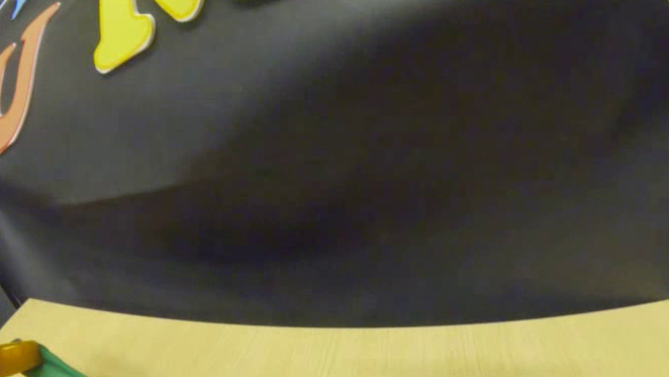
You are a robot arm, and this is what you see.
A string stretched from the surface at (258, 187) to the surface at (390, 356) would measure 8.4 inches.
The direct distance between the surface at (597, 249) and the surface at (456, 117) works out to 7.8 inches.
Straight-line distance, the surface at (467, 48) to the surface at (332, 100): 4.3 inches.
